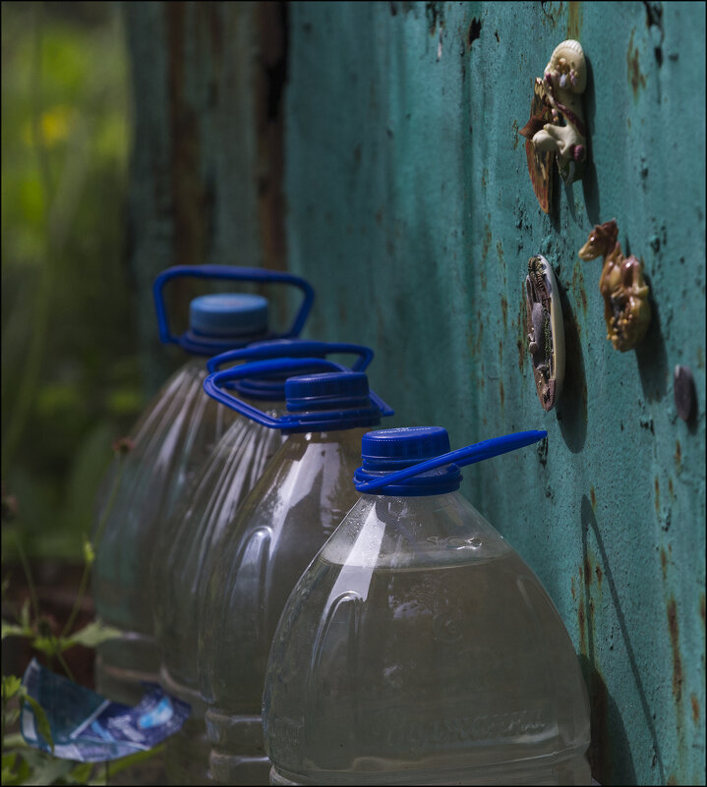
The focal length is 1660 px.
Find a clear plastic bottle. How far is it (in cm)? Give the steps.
Position in the image: (166, 469)
Endpoints: (98, 690), (231, 268)
Apparent size = √((231 − 98)² + (690 − 268)²) = 442 px
Real size ≈ 29.7 cm
Depth = focal length × real size ÷ apparent size = 1660 × 29.7 ÷ 442 = 111.5 cm
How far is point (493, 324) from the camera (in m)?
0.850
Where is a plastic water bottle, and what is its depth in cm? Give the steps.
Position in the image: (206, 535)
Endpoints: (171, 783), (273, 343)
Apparent size = √((273 − 171)² + (783 − 343)²) = 452 px
Real size ≈ 26.0 cm
Depth = focal length × real size ÷ apparent size = 1660 × 26.0 ÷ 452 = 95.5 cm
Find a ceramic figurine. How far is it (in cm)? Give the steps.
Position in the image: (557, 121)
Endpoints: (545, 211), (570, 38)
Apparent size = √((570 − 545)² + (211 − 38)²) = 175 px
Real size ≈ 7.6 cm
Depth = focal length × real size ÷ apparent size = 1660 × 7.6 ÷ 175 = 72.1 cm
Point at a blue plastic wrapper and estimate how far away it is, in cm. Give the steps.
Position in the image: (96, 718)
Endpoints: (24, 710), (179, 728)
Apparent size = √((179 − 24)² + (728 − 710)²) = 156 px
Real size ≈ 9.0 cm
Depth = focal length × real size ÷ apparent size = 1660 × 9.0 ÷ 156 = 95.8 cm
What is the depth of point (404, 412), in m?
1.029
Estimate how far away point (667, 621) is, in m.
0.670
